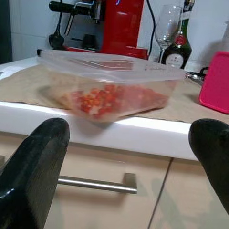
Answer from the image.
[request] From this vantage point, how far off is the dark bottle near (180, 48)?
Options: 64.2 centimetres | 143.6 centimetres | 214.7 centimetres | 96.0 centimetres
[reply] 64.2 centimetres
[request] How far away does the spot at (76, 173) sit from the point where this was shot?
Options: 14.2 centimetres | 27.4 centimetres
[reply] 27.4 centimetres
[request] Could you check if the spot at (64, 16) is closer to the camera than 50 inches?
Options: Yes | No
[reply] Yes
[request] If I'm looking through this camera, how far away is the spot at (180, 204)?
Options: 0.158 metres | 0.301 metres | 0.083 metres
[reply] 0.301 metres
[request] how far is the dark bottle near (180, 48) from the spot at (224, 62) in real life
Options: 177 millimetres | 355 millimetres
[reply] 355 millimetres
